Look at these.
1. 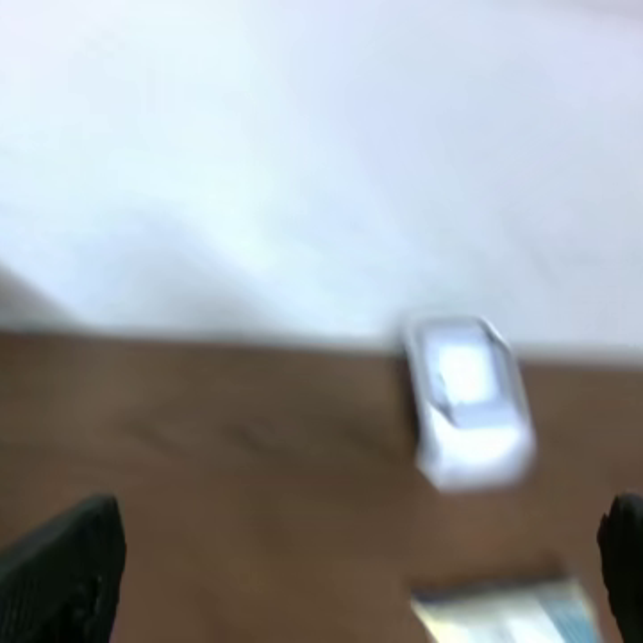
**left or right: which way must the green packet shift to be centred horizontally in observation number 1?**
left

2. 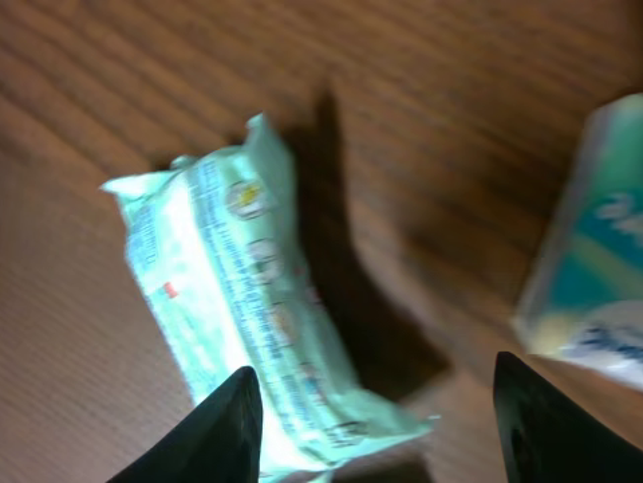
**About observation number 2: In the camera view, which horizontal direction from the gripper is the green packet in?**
left

